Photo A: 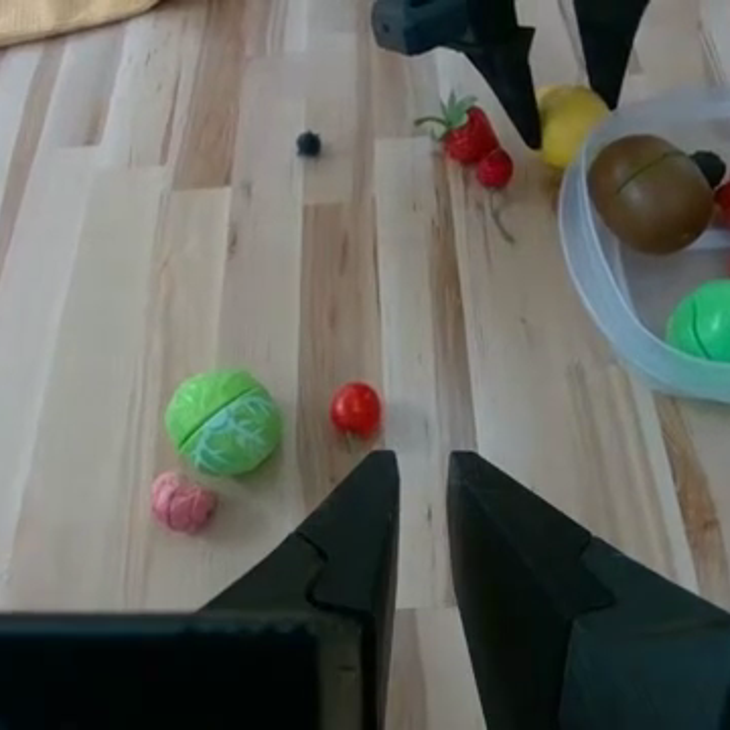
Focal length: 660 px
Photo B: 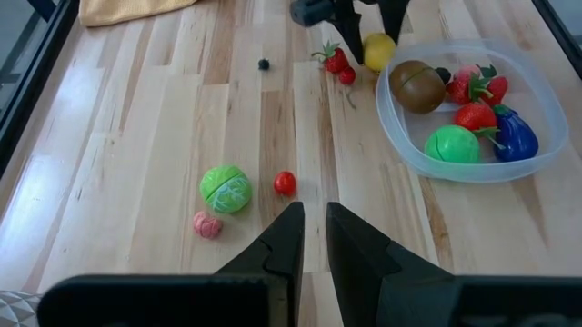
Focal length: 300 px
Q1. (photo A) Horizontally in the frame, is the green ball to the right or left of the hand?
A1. left

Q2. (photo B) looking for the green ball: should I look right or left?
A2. right

